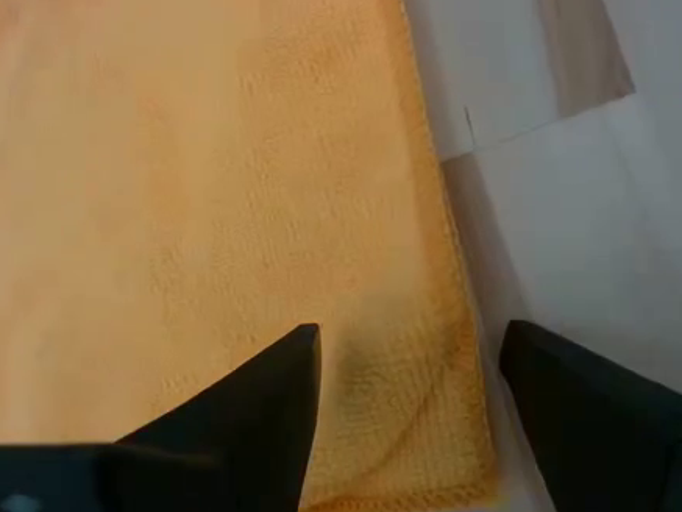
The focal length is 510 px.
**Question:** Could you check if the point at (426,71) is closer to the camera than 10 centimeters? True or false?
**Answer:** False

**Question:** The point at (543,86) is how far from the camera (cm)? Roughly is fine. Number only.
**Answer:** 11

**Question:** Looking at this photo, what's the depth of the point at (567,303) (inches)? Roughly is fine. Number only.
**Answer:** 4

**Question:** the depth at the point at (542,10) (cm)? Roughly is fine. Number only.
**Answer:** 11

